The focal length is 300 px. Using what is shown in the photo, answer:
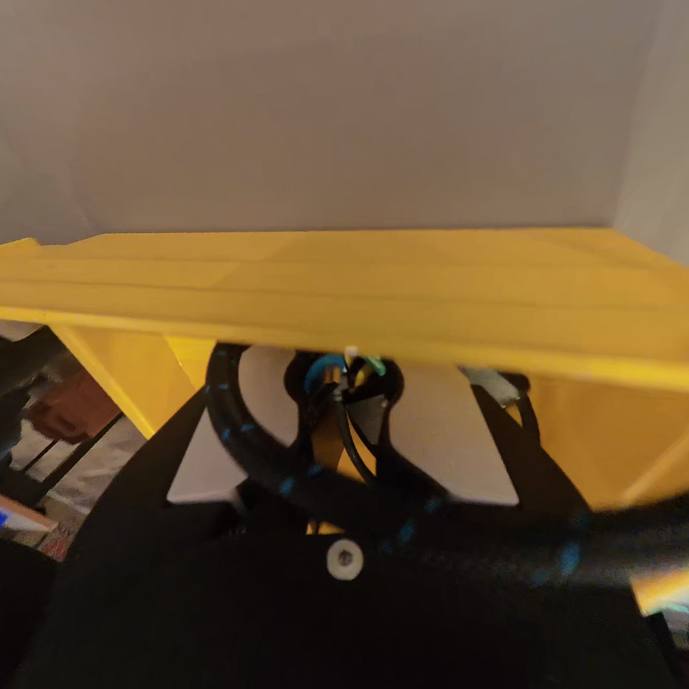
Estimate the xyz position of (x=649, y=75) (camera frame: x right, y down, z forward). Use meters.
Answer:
(0.095, -0.084, 0.097)

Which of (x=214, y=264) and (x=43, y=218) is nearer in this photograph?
(x=214, y=264)

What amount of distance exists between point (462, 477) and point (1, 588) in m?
0.349

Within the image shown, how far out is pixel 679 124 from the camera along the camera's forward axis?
101 mm

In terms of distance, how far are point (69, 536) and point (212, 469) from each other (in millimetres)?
3904

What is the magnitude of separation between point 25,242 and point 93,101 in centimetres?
8.3

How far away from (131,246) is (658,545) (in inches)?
7.95

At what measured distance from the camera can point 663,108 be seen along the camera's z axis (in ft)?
0.328

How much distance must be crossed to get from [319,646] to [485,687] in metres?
0.021

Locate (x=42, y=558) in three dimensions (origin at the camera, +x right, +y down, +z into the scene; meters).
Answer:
(-0.258, 0.184, 0.257)

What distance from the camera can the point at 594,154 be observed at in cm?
11.1

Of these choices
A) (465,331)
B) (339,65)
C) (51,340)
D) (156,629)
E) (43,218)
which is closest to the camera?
(156,629)

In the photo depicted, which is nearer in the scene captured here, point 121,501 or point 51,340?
point 121,501

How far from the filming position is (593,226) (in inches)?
4.92

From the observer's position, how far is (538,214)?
12.7 centimetres

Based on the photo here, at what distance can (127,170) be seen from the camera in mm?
162

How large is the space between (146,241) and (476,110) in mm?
160

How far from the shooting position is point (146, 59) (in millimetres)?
129

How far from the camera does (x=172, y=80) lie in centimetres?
13.1

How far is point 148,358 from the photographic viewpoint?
0.221 m

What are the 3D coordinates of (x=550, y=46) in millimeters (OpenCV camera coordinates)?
(65, -94, 98)

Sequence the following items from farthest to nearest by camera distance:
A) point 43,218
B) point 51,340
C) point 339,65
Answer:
point 51,340 → point 43,218 → point 339,65
